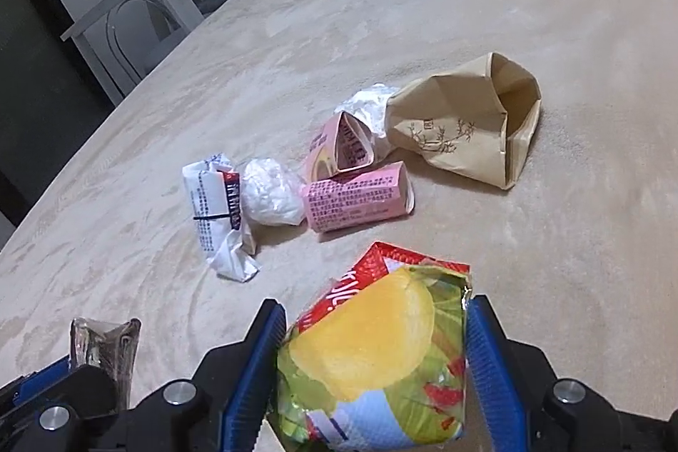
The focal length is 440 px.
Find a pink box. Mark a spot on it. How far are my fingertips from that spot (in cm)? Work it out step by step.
Where the fingertips would meet: at (373, 323), depth ≈ 12.9 cm
Pink box: at (370, 196), depth ≈ 25.5 cm
Ahead = object depth - fingertip depth = 25.5 - 12.9 = 12.6 cm
Right of the fingertips ≈ -0.1 cm
Down from the fingertips ≈ -4.0 cm
Straight-line distance = √(ahead² + right² + down²) = √(12.6² + (-0.1)² + (-4.0)²) = 13.2 cm
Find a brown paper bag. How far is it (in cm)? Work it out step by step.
Position in the image: (469, 119)
Edges: (403, 89), (534, 131)
Size in pixels = √((534 - 403)² + (131 - 89)²) = 138 px
True size ≈ 8.3 cm
Depth = focal length · true size / size in pixels = 440 · 8.3 / 138 = 26.5 cm
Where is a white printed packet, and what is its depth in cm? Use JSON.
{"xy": [211, 183], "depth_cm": 27.3}
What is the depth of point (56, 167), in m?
1.290
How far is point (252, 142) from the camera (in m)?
0.395
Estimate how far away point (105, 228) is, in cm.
40.6
